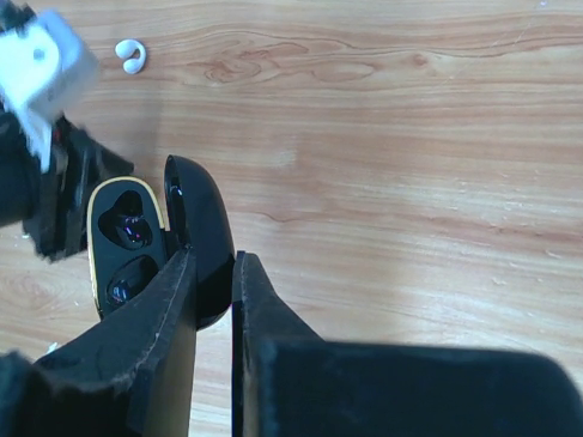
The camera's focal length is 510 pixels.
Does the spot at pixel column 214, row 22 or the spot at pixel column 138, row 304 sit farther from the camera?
The spot at pixel column 214, row 22 sits farther back.
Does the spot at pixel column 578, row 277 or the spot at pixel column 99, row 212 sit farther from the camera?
The spot at pixel column 578, row 277 sits farther back.
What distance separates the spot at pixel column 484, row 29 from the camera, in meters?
The spot at pixel column 484, row 29 sits about 0.361 m away.
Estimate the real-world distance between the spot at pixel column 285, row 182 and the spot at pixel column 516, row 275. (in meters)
It comes to 0.166 m.
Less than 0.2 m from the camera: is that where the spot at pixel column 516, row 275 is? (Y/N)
N
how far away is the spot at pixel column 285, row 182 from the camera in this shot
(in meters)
About 0.386 m.
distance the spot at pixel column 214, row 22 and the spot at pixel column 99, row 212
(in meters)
I get 0.293 m.
